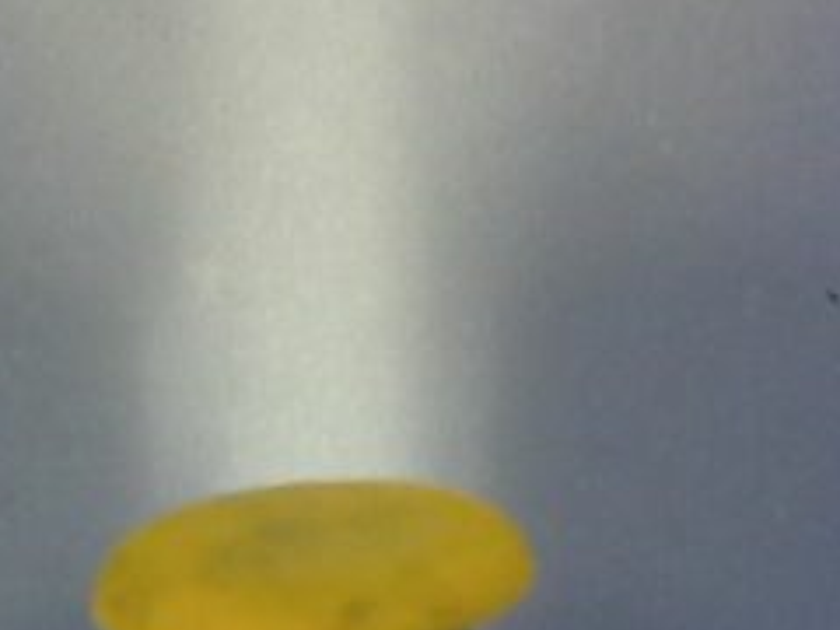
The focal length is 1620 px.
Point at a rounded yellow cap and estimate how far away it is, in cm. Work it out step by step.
Pixel: (295, 579)
Edge pixels: (91, 603), (525, 552)
Size in the image = √((525 - 91)² + (603 - 552)²) = 437 px
Real size ≈ 4.1 cm
Distance = focal length × real size / size in the image = 1620 × 4.1 / 437 = 15.2 cm
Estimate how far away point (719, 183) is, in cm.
19.2
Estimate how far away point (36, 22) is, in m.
0.18
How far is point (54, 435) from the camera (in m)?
0.20
